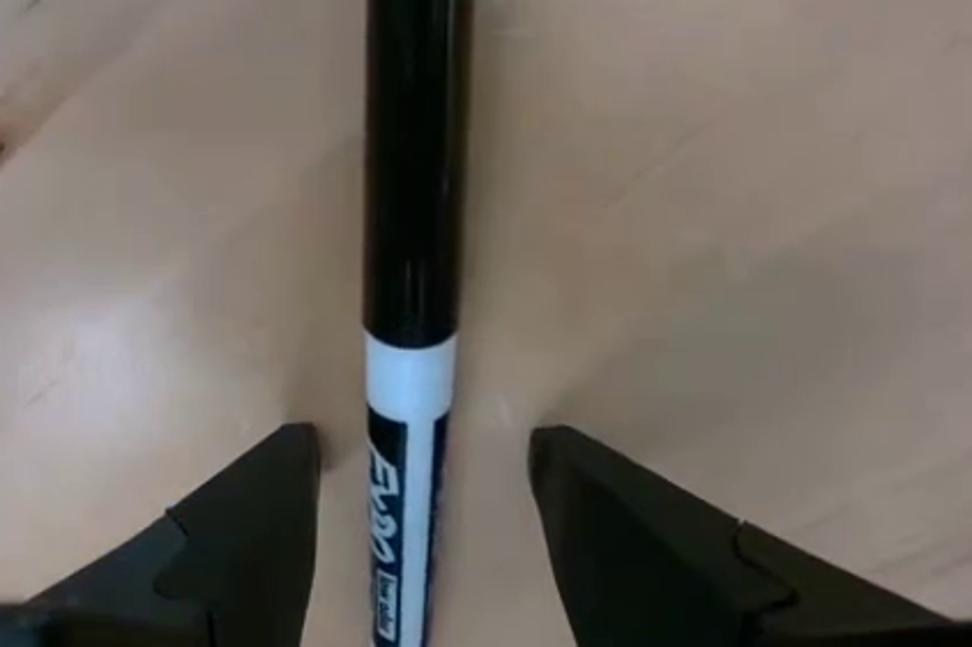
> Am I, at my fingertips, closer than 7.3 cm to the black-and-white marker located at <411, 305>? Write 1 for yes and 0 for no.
1
